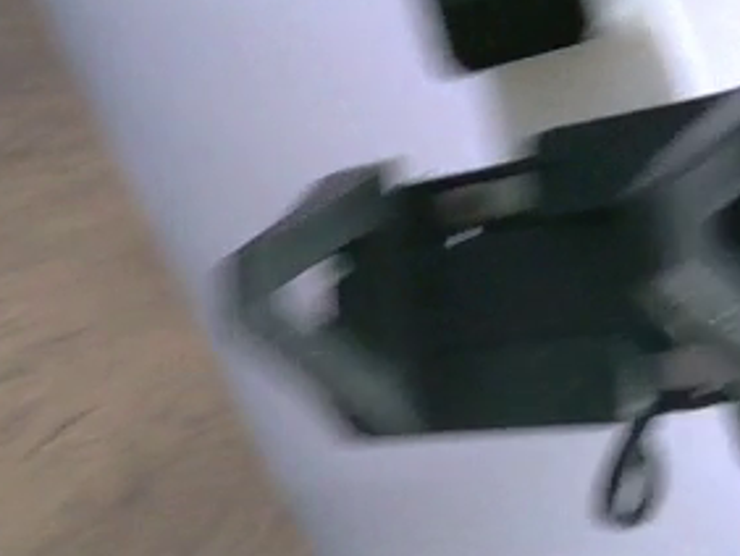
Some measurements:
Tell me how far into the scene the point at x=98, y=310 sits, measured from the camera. 61.2 centimeters
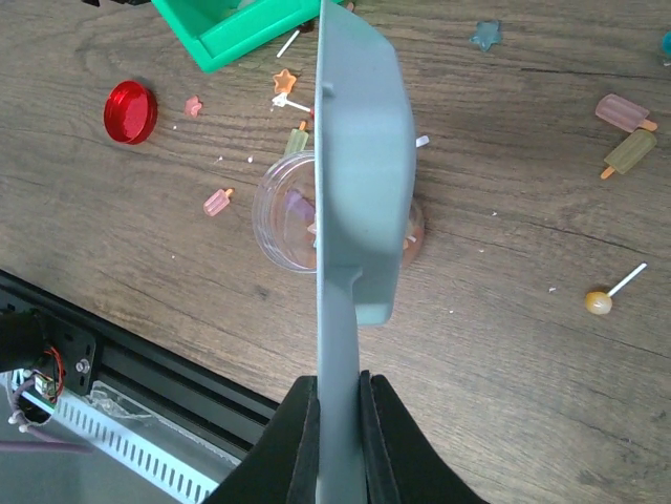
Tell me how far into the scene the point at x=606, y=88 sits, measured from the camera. 26.3 centimeters
